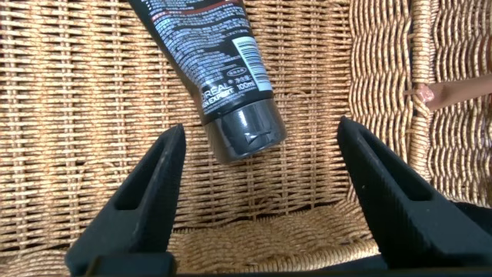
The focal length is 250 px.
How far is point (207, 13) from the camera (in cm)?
13.8
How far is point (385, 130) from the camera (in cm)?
17.5
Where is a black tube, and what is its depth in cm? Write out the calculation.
Pixel: (207, 62)
Opposite edges: (183, 83), (255, 42)
Size in the image = √((255 − 183)² + (83 − 42)²) = 83 px
Physical size ≈ 4.9 cm
Depth = focal length × physical size / size in the image = 250 × 4.9 / 83 = 14.8 cm
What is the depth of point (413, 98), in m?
0.155
